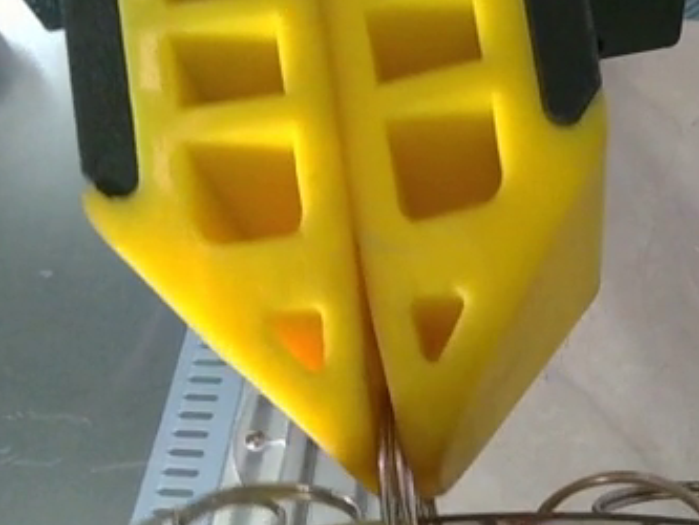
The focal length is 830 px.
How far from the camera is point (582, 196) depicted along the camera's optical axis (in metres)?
0.07

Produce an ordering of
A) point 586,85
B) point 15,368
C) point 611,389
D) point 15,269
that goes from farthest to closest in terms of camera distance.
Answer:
point 15,269, point 15,368, point 611,389, point 586,85

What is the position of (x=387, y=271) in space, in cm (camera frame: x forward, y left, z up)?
(7.5, -0.4, -0.1)

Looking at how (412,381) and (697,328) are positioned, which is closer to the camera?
(412,381)

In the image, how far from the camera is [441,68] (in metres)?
0.08

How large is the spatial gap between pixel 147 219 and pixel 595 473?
1.239 ft

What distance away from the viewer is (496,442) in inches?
16.83

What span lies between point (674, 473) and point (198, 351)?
269 mm

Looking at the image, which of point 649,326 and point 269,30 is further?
point 649,326

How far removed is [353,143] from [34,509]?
411mm

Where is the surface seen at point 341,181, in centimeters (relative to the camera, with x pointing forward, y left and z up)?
(7.7, 0.1, 0.7)

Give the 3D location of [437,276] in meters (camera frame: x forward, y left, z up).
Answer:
(0.074, -0.008, -0.001)

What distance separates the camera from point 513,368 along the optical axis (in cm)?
8.0

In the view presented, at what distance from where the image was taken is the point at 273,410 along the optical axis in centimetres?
45.2

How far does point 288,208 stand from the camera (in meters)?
0.09

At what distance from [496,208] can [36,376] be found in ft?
1.49

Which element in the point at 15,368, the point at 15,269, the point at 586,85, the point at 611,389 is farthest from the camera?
the point at 15,269

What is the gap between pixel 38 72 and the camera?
2.115 feet

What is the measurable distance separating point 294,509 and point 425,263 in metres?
0.36

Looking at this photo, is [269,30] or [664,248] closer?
[269,30]

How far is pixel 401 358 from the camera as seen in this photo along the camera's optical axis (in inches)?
2.91

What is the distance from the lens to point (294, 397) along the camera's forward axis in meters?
0.08

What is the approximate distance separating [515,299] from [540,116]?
0.055ft
